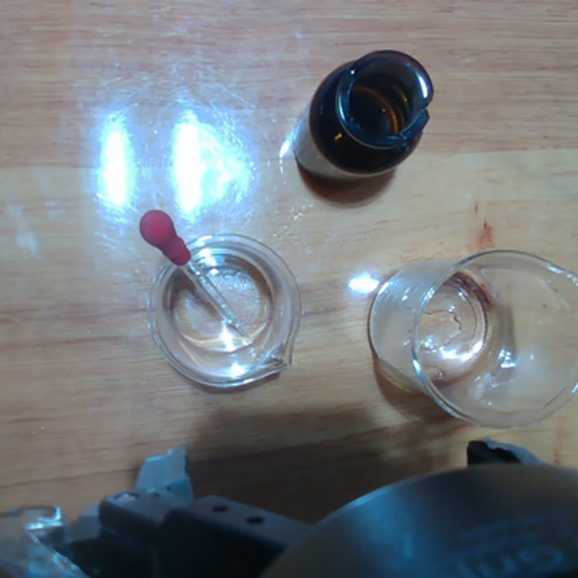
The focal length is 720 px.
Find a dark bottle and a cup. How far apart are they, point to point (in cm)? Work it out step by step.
Dark bottle: at (363, 122), depth ≈ 33.0 cm
Cup: at (480, 320), depth ≈ 42.1 cm
Gap in the image plane ≈ 12.8 cm
Depth gap = 42.1 − 33.0 = 9.1 cm
Total distance = √(gap in the image plane² + depth gap²) = √(12.8² + 9.1²) = 15.7 cm
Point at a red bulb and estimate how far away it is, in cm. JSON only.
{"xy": [159, 235], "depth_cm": 30.3}
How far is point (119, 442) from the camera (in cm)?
42.6
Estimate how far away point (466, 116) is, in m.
0.42
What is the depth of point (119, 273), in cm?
42.4
